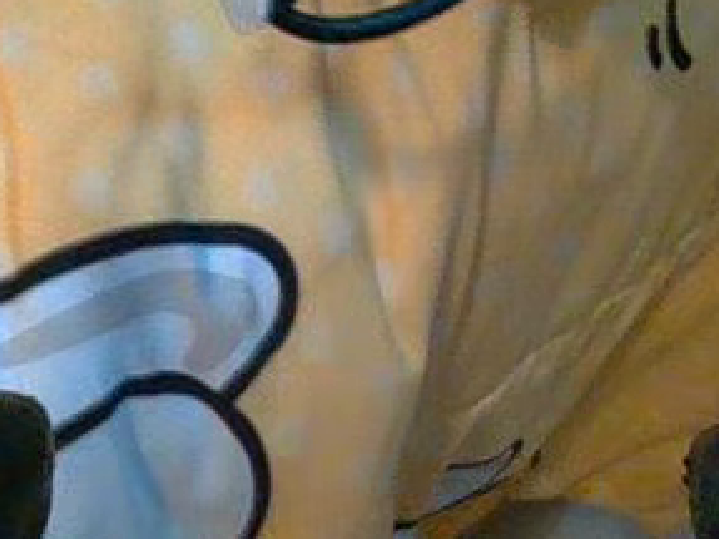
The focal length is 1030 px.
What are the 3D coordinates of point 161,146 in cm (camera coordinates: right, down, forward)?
(-4.7, -2.9, 24.2)

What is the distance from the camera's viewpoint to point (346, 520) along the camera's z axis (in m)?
0.300

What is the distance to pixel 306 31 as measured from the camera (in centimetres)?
20.9

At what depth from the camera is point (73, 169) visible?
23.4cm

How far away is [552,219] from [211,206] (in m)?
0.112

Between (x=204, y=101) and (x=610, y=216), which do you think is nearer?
(x=204, y=101)

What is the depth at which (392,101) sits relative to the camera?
26.5 cm

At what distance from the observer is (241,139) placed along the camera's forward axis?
0.818 ft

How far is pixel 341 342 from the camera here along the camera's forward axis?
0.870 feet

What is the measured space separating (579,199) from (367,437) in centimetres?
9.8

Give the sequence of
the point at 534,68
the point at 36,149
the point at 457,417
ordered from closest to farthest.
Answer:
the point at 36,149 → the point at 534,68 → the point at 457,417

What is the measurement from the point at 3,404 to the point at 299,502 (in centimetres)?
19.9

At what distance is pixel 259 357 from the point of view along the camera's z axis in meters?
0.256

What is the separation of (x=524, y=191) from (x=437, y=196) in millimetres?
36

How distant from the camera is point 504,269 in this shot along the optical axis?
0.307m

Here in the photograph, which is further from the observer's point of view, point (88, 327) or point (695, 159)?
point (695, 159)

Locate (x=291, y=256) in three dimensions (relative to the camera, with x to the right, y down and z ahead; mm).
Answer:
(-17, -3, 254)

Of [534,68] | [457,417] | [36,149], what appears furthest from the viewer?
[457,417]

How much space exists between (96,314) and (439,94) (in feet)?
0.344

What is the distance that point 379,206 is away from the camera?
26.3 cm

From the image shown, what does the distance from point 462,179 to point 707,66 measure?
114mm

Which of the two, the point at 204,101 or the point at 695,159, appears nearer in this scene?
the point at 204,101

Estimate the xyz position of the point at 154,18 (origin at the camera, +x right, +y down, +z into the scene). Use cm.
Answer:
(-5.0, -6.0, 24.9)
